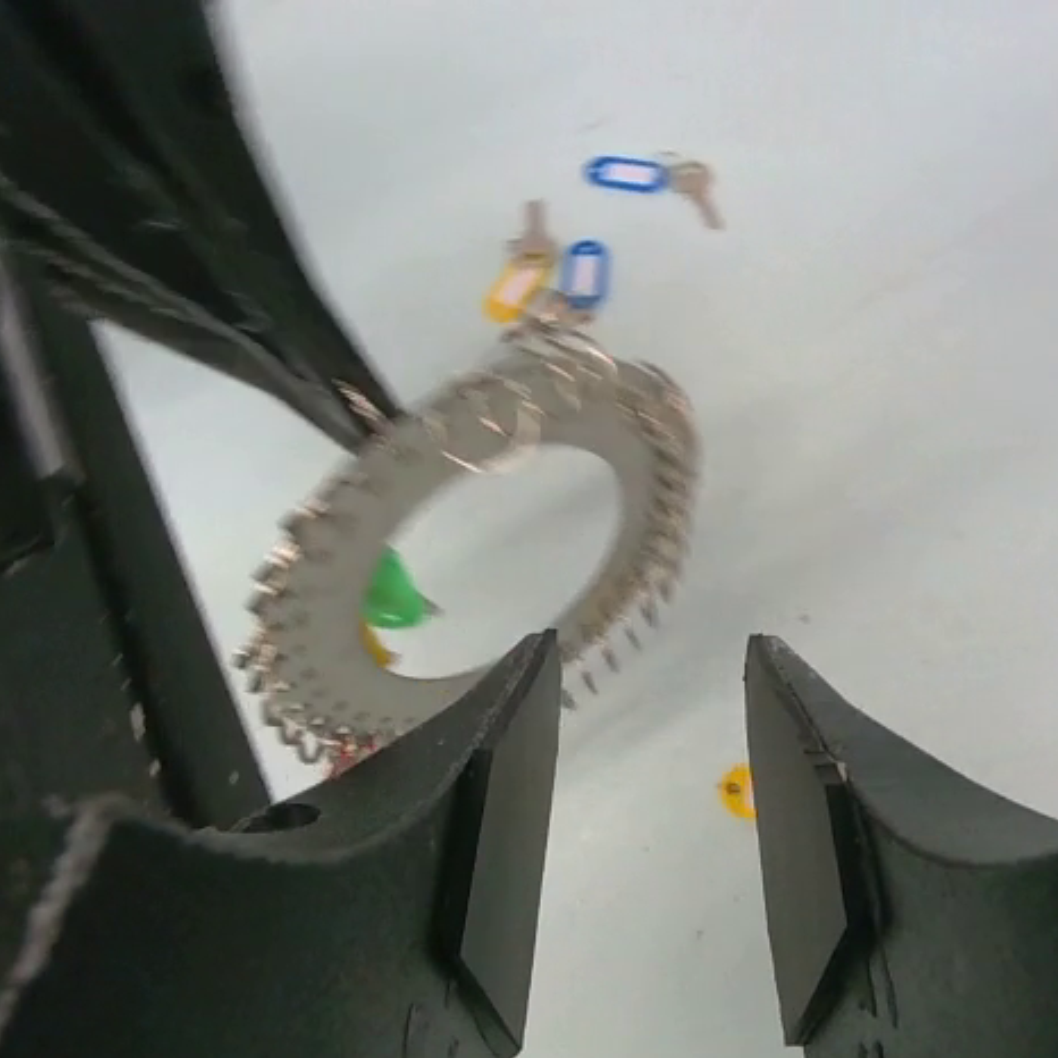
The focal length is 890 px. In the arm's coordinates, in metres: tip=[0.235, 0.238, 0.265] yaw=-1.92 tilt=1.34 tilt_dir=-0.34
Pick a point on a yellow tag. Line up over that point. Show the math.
Yellow tag: at (521, 282)
Going straight down, the gripper lands at: (677, 851)
Gap right in the picture ≈ -0.085 m
Gap up in the picture ≈ 0.302 m
Picture right, in the arm's axes = (cos(yaw), sin(yaw)) = (cos(-1.92), sin(-1.92)) = (-0.342, -0.940)
Picture up, in the arm's axes = (-sin(yaw), cos(yaw)) = (0.940, -0.342)
Move = gap right * picture right + gap up * picture up = -0.085 * (-0.342, -0.940) + 0.302 * (0.940, -0.342) = (0.313, -0.023) m
New position = tip + move = (0.235, 0.238) + (0.313, -0.023) = (0.548, 0.215) m
Length of the move = sqrt(0.313^2 + (-0.023)^2) = 0.314 m
Lined up before the move (within 0.02 m)? 0.314 >= 0.02, so no
